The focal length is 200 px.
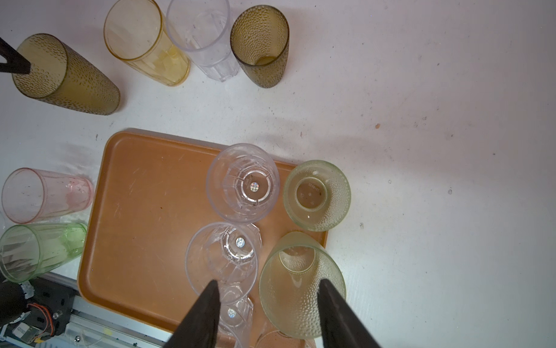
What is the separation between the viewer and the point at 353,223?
29.8 cm

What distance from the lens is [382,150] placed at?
302 mm

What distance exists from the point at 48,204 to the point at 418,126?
20.99 inches

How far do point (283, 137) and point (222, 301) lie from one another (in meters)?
0.218

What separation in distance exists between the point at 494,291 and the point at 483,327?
0.045 m

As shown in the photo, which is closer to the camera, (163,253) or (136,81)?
(163,253)

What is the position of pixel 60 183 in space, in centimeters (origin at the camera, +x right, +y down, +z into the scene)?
(-32.3, 1.3, 28.0)

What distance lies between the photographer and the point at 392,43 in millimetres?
311

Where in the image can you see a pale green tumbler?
(300, 286)

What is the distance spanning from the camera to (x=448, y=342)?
0.279 meters

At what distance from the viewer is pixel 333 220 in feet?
0.744

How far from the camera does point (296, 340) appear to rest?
283 millimetres

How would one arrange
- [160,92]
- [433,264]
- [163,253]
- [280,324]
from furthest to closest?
1. [160,92]
2. [163,253]
3. [433,264]
4. [280,324]

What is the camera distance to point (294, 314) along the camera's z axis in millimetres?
202

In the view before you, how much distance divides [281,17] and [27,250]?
1.417ft

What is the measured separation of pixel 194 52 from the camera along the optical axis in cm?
24.2

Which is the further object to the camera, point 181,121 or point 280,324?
point 181,121

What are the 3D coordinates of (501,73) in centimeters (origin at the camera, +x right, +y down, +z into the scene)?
(30.3, -12.8, 29.8)
